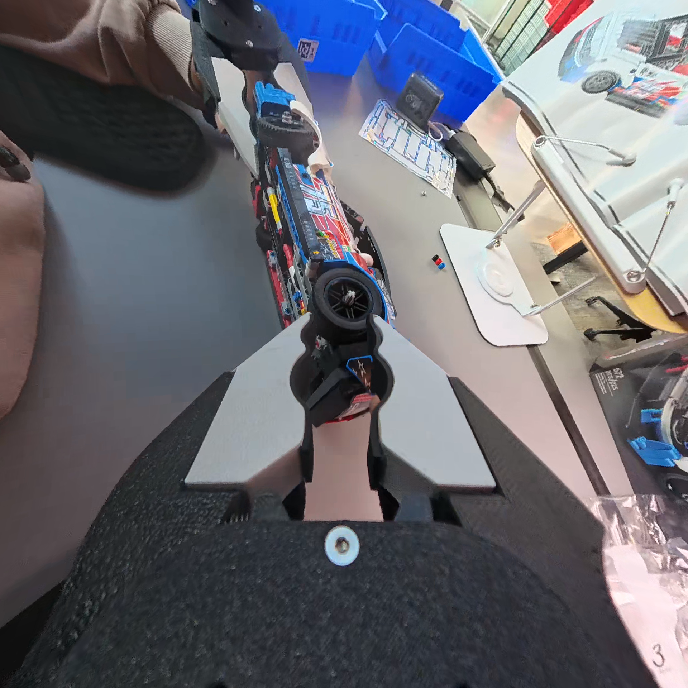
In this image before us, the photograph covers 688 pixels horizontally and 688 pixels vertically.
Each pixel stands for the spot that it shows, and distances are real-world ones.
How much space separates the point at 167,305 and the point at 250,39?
0.251 m

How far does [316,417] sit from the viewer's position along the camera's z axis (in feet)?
0.680

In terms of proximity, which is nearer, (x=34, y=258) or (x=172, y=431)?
(x=172, y=431)

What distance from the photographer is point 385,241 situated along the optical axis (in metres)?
0.414

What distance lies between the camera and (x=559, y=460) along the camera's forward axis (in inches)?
15.07

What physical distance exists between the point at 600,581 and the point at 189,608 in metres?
0.067

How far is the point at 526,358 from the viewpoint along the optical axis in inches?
17.44

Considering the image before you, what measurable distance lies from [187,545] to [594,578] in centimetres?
7.0

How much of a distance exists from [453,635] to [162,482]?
6.1 centimetres

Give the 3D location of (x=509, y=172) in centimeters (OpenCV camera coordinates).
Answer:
(146.3, -151.7, 256.0)

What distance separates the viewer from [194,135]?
1.050 feet

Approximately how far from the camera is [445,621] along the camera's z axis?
4.2 centimetres

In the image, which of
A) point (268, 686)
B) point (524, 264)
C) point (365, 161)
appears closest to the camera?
point (268, 686)

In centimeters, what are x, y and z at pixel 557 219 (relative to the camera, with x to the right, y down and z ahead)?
(191.6, -111.6, 258.8)

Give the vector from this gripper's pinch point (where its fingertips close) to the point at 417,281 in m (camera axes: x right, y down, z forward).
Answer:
(0.104, -0.074, 0.255)

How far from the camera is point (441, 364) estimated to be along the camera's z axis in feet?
1.194

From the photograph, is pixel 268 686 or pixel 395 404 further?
pixel 395 404

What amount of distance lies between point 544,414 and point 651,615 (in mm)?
207

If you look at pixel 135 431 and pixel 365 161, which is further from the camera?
pixel 365 161

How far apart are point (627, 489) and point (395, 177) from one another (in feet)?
1.958

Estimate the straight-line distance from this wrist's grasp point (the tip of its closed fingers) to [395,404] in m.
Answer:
0.078

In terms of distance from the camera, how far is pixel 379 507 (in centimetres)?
25.9

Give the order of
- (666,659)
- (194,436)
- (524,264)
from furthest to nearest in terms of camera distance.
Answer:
(524,264) > (666,659) > (194,436)

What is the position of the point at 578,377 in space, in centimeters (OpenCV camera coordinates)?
(39.1, 5.6, 48.1)

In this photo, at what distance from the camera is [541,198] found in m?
2.675

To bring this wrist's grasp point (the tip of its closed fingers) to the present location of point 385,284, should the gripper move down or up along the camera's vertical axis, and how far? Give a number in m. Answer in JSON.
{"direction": "up", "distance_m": 0.031}

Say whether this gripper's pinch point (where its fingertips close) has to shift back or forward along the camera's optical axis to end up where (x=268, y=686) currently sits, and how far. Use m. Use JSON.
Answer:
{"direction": "back", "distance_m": 0.116}
